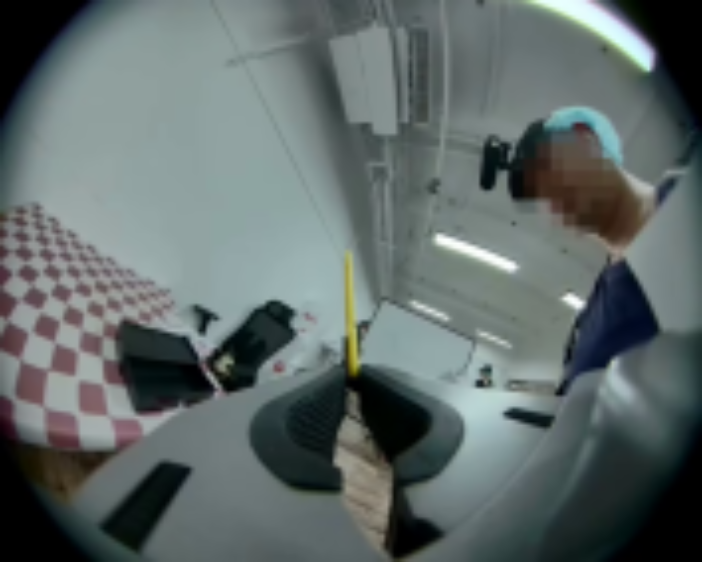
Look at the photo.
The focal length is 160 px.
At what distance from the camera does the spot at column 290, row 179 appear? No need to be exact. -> Approximately 1.3 m
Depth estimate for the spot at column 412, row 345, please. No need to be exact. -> Approximately 1.6 m
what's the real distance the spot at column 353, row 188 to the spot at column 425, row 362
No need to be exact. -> Approximately 2.3 m
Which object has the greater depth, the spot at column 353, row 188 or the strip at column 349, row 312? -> The spot at column 353, row 188
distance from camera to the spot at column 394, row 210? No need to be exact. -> Approximately 2.2 m
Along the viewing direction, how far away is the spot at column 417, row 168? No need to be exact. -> Approximately 2.0 m
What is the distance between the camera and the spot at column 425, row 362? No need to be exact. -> Approximately 1.5 m
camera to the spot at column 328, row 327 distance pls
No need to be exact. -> Approximately 3.2 m
